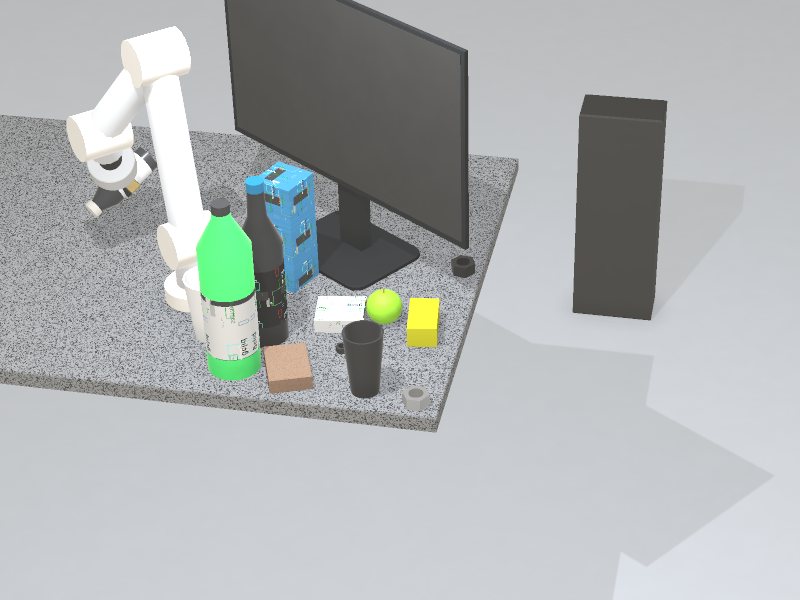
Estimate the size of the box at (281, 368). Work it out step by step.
Real size ≈ 6.9 cm
Opposite edges: (266, 370), (309, 365)
Size in pixels = √((309 − 266)² + (370 − 365)²) = 43 px
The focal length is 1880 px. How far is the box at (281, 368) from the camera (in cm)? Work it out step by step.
Distance from the camera = focal length × real size ÷ size in pixels = 1880 × 6.9 ÷ 43 = 301.7 cm
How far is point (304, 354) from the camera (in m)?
3.069
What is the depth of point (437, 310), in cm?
314.4
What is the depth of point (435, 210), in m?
3.127
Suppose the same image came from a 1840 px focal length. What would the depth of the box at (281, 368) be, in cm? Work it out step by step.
Distance from the camera = focal length × real size ÷ size in pixels = 1840 × 6.9 ÷ 43 = 295.3 cm
